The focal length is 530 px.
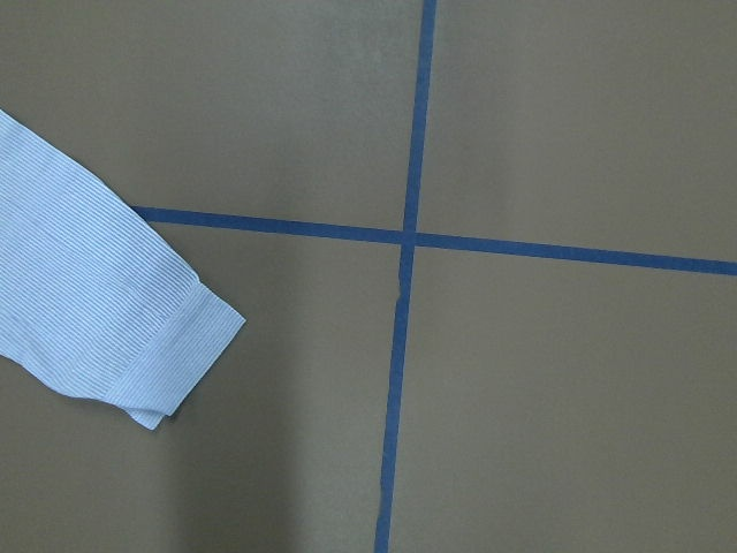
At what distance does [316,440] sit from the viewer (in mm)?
387

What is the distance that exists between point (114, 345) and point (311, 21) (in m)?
0.277

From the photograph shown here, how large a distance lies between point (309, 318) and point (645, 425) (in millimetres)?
262

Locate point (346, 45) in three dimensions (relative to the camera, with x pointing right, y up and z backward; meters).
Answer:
(-0.018, 0.171, -0.397)

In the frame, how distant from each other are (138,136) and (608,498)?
1.435 ft

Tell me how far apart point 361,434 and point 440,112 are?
0.805 ft

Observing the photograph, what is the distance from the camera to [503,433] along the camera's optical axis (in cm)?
39.2

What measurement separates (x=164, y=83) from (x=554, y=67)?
0.955 ft

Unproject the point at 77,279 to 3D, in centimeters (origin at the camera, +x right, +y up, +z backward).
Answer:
(-21.2, -0.3, -38.6)

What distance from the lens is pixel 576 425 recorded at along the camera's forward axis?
0.394m

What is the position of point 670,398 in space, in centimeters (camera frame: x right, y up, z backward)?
(22.5, -9.2, -39.7)

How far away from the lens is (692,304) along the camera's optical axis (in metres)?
0.399

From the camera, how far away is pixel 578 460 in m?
0.394

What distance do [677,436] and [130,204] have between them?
1.443 ft

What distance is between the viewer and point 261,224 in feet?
1.282

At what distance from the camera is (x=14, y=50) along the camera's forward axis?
15.30 inches

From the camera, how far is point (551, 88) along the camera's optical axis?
40.1 cm

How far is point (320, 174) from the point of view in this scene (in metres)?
0.393
